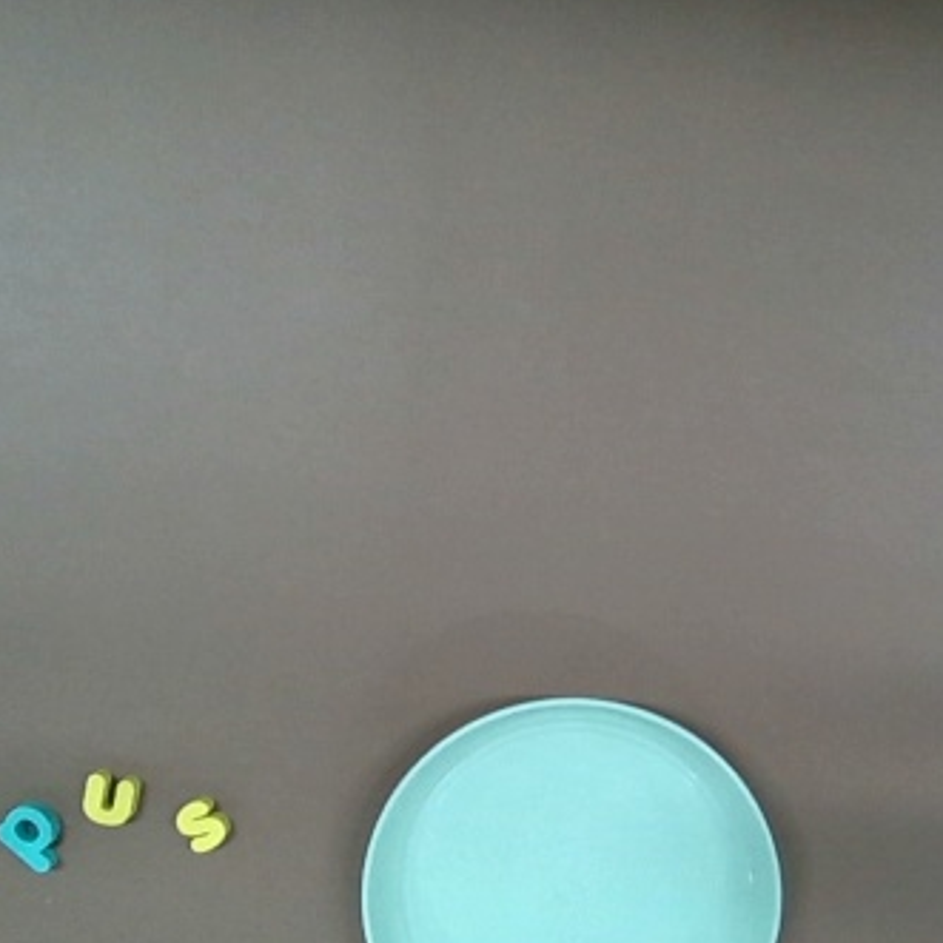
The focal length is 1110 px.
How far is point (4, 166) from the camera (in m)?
0.497
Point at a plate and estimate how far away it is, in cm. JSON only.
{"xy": [574, 867], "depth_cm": 53.8}
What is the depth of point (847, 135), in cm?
50.0
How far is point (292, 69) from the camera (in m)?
0.493
